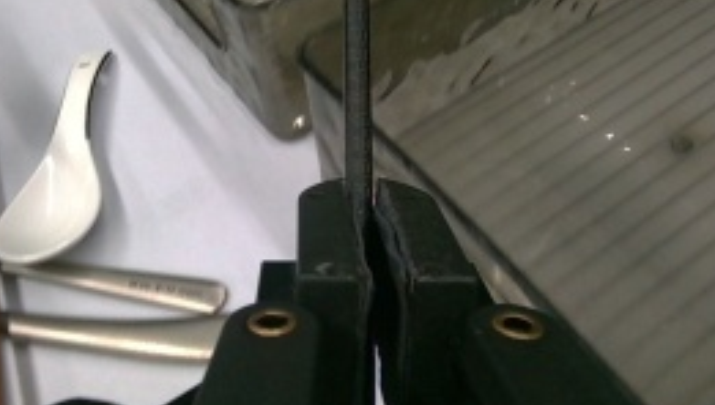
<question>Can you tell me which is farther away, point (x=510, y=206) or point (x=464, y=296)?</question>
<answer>point (x=510, y=206)</answer>
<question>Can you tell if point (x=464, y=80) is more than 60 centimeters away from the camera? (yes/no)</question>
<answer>No.</answer>
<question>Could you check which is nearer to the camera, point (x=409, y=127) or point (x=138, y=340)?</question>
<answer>point (x=138, y=340)</answer>
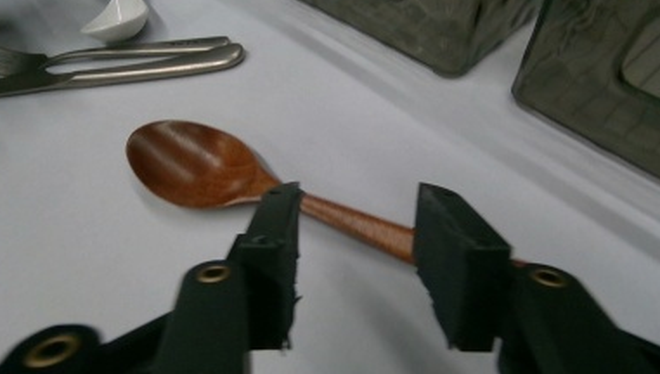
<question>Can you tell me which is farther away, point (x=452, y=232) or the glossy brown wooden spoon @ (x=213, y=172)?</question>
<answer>glossy brown wooden spoon @ (x=213, y=172)</answer>
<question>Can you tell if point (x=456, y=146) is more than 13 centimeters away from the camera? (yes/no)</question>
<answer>Yes.</answer>
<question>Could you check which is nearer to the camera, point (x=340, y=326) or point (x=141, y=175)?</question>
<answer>point (x=340, y=326)</answer>
